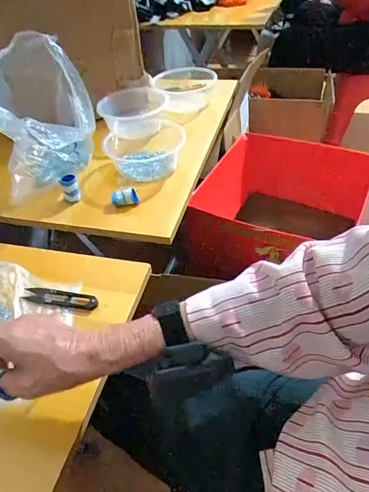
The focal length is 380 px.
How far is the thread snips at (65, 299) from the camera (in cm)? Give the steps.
Edge pixels: (22, 296), (97, 307)
True size ≈ 9.7 cm
Apparent size = √((97 − 22)² + (307 − 296)²) = 76 px
Distance from the camera = focal length × true size / apparent size = 380 × 9.7 / 76 = 48.5 cm
